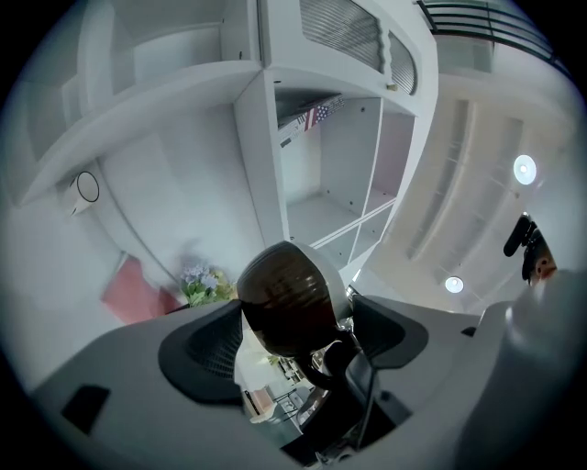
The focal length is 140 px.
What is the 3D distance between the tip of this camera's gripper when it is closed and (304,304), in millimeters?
16

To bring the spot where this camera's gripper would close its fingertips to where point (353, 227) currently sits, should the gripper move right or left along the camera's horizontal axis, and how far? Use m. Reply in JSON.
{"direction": "right", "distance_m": 0.216}

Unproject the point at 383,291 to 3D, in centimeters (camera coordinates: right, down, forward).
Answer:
(381.7, 249.8, 511.8)

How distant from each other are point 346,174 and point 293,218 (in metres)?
0.261

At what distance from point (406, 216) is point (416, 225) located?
500 millimetres

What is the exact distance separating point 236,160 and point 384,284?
6.870m

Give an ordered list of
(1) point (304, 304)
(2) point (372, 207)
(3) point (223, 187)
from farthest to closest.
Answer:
(2) point (372, 207)
(3) point (223, 187)
(1) point (304, 304)

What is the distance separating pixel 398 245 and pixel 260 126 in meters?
6.371

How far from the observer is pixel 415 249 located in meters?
4.306

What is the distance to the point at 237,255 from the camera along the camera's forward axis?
23.53 inches

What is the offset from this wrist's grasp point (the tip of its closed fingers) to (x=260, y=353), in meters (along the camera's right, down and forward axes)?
(-0.355, 1.135, 0.981)

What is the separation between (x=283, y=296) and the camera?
0.312 feet

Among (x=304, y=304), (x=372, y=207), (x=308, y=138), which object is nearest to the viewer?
(x=304, y=304)

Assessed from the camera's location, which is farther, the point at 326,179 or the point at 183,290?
the point at 326,179

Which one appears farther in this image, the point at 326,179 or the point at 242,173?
the point at 326,179

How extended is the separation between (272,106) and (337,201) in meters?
0.475

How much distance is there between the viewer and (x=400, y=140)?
484 millimetres

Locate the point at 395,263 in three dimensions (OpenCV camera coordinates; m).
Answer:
(4.281, 1.294, 5.074)

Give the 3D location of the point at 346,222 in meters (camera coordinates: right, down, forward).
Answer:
(0.185, -0.040, 0.484)

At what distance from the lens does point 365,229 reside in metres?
0.881

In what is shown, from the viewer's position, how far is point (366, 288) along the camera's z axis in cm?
540.6

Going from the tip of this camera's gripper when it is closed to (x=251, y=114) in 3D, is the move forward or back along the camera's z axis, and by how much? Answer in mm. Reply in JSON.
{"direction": "forward", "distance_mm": 109}

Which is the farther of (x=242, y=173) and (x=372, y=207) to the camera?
(x=372, y=207)

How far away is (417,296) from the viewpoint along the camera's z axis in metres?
4.225

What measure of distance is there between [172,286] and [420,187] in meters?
5.840

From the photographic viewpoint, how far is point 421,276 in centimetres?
416.0

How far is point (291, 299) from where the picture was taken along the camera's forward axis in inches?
3.71
